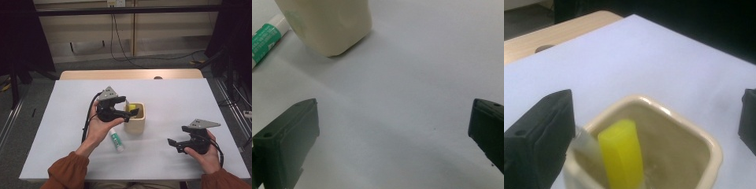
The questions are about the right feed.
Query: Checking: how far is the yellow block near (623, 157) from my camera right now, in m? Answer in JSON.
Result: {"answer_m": 0.125}
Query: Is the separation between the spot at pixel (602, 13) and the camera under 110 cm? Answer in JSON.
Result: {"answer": true}
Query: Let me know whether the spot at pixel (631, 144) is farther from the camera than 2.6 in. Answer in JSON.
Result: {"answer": true}
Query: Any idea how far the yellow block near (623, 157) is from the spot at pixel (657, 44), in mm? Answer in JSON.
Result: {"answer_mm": 374}
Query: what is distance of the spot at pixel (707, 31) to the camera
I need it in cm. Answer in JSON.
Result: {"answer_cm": 83.7}
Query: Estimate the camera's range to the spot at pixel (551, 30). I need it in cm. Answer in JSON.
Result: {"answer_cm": 49.2}
